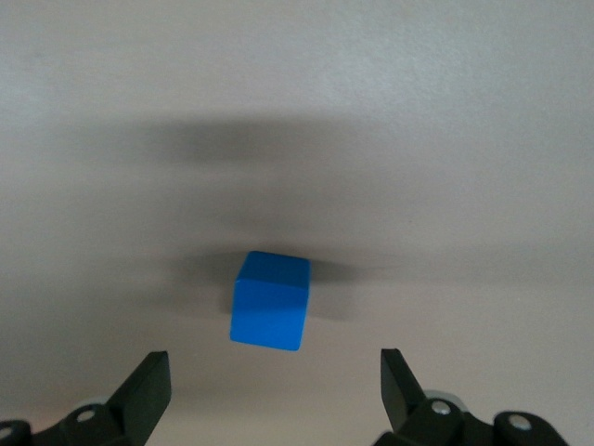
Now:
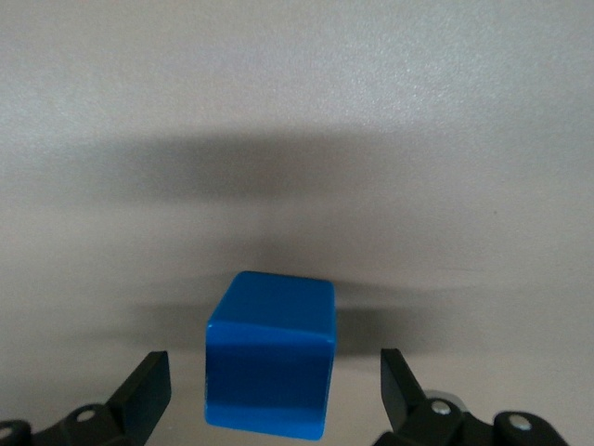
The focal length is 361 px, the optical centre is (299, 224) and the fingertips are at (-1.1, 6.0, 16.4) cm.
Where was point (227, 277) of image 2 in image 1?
[241, 247]
